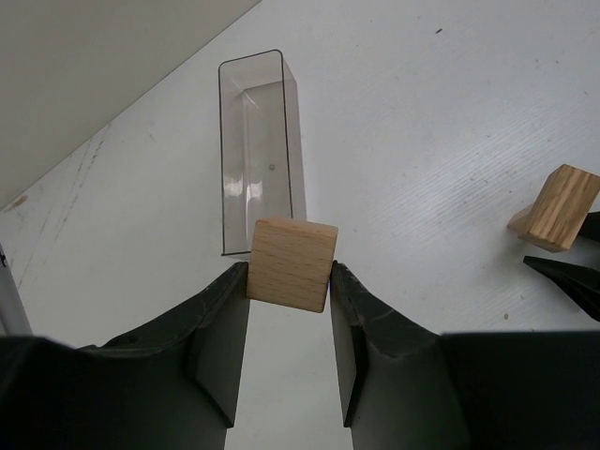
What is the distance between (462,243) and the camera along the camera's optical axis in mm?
382

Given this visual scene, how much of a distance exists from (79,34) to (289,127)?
0.252 meters

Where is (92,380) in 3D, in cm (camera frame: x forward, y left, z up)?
(4.4, 2.6, -1.8)

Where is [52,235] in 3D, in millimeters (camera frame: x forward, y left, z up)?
(529, 364, -8)

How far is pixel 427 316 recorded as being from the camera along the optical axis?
381 millimetres

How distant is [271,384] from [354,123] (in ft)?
1.039

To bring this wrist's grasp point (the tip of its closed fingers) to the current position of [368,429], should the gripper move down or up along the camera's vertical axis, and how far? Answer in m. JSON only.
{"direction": "down", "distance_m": 0.024}

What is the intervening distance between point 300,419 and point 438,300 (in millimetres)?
197

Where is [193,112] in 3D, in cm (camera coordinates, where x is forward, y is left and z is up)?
(49.5, 14.8, 16.0)

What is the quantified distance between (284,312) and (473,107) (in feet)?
1.017

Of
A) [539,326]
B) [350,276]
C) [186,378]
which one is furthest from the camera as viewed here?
[539,326]

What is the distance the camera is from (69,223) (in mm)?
524

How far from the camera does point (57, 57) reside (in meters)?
0.407

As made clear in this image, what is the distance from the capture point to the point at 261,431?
1.342 ft

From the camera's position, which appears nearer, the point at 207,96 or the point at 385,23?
the point at 385,23

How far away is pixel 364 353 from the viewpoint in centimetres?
6.8

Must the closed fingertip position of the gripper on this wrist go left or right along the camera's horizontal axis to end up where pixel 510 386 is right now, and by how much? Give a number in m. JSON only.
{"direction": "right", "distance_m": 0.023}

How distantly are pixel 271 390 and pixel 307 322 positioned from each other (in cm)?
8.7

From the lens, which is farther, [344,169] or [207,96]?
[207,96]

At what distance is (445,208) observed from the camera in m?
0.391

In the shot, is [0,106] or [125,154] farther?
[125,154]

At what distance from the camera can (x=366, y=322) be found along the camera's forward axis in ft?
0.277

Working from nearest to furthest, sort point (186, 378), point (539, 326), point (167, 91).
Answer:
point (186, 378), point (539, 326), point (167, 91)

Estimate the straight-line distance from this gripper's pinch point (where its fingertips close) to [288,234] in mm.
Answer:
23

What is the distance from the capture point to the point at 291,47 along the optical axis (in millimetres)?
469

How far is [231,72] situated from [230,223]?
0.598 feet

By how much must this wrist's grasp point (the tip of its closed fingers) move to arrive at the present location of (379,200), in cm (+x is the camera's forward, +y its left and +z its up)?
(26.2, -9.2, 5.0)
